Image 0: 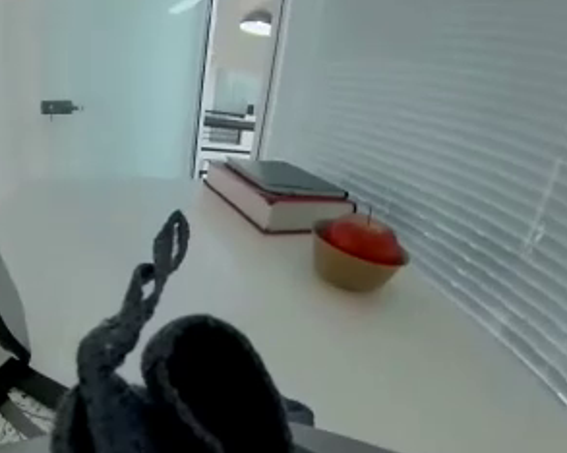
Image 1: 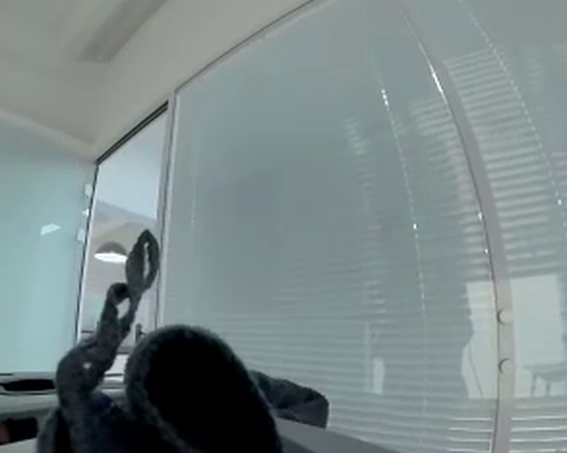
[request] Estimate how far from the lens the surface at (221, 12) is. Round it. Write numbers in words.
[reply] One hundred thirty-seven centimetres
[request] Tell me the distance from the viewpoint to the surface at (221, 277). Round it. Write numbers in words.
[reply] Ninety-four centimetres
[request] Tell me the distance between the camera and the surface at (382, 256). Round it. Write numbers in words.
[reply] Seventy centimetres
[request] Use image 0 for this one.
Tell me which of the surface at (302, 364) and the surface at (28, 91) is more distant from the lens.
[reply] The surface at (28, 91)
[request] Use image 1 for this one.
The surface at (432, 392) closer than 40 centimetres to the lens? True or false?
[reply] False
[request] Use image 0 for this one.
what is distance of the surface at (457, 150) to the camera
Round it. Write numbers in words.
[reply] Forty-six centimetres
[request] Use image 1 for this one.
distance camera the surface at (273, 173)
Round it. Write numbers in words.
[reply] Ninety-five centimetres
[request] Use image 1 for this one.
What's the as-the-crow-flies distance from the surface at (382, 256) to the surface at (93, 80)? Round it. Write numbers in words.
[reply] Two hundred fifty-four centimetres
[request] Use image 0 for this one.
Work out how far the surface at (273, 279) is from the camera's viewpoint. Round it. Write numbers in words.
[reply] Thirty-three centimetres
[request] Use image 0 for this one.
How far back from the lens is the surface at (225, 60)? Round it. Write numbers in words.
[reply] Two hundred forty-one centimetres
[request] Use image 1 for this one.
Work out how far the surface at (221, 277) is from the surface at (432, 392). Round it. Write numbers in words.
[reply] Sixty-eight centimetres
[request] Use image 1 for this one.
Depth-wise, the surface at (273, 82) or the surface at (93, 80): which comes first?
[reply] The surface at (273, 82)
